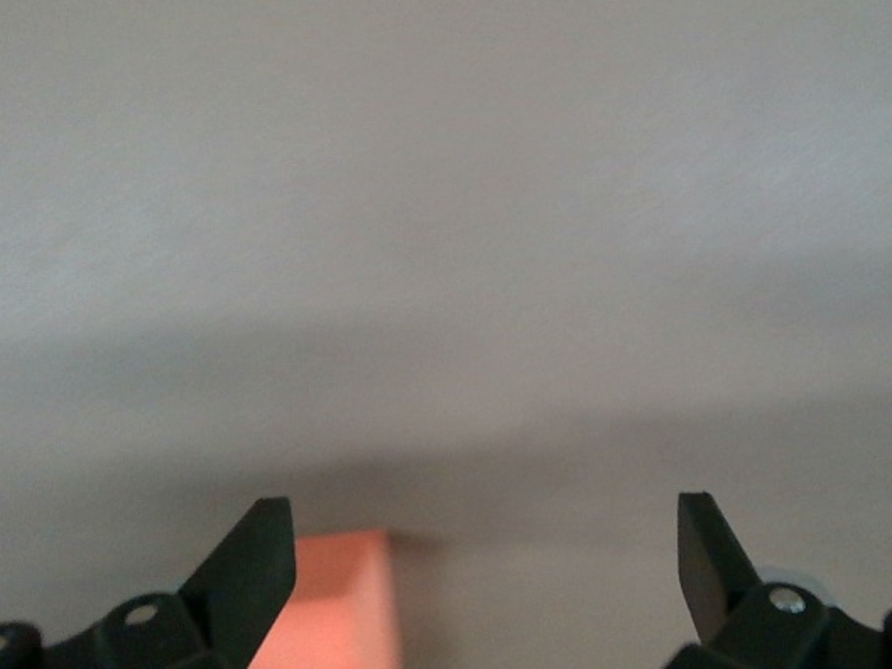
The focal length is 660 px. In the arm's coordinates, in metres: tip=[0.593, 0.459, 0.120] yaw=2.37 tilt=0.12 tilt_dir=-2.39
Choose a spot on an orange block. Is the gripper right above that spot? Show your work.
Orange block: at (335, 622)
Spot straight below the gripper: (500, 410)
Error right in the picture ≈ -0.062 m
Error up in the picture ≈ -0.073 m
Picture right, in the arm's axes = (cos(yaw), sin(yaw)) = (cos(2.37), sin(2.37)) = (-0.717, 0.697)
Picture up, in the arm's axes = (-sin(yaw), cos(yaw)) = (-0.697, -0.717)
Move = error right × picture right + error up × picture up = -0.062 × (-0.717, 0.697) + (-0.073) × (-0.697, -0.717) = (0.095, 0.009) m
Goal = tip + move = (0.593, 0.459) + (0.095, 0.009) = (0.688, 0.468) m
Length of the move = √(0.095² + 0.009²) = 0.095 m
Lined up (within 0.02 m)? 0.095 ≥ 0.02, so no
